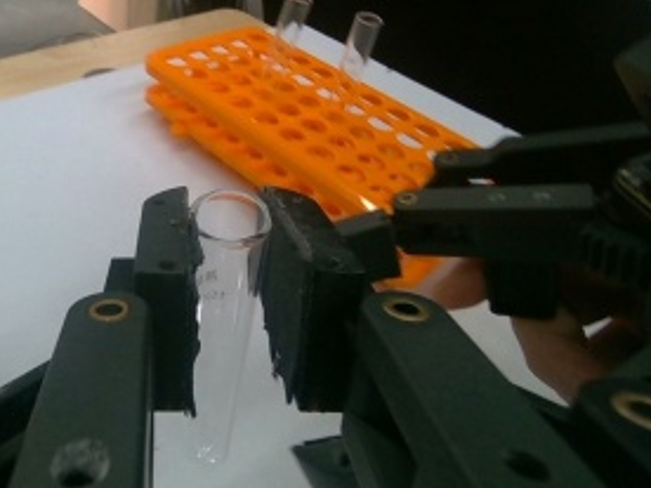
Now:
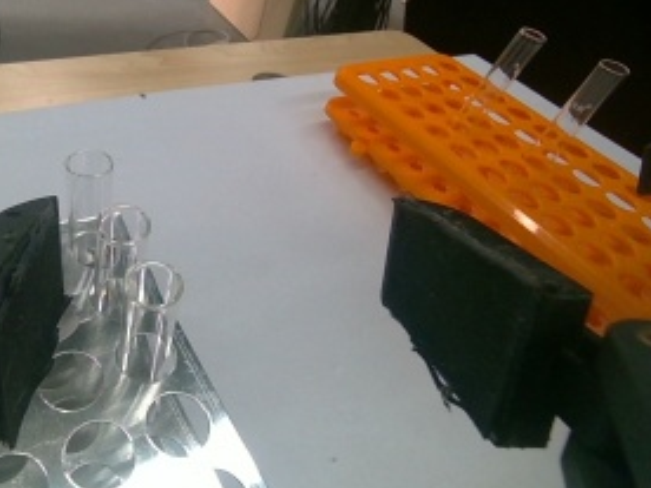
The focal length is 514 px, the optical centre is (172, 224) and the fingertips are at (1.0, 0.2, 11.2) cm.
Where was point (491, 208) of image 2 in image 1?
[297, 170]
